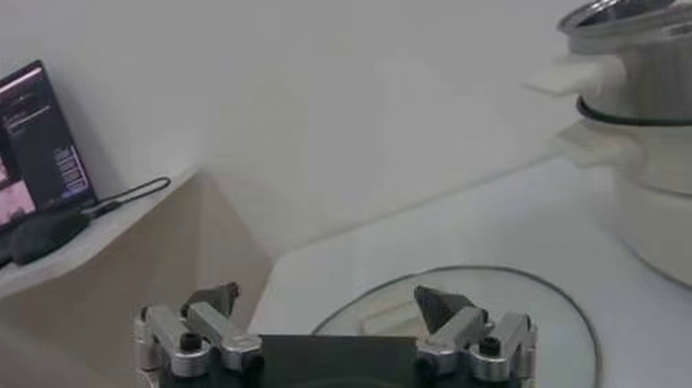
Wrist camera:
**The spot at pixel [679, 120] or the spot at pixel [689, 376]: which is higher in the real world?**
The spot at pixel [679, 120]

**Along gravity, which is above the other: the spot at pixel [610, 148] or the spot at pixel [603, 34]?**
The spot at pixel [603, 34]

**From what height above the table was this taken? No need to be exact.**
29 centimeters

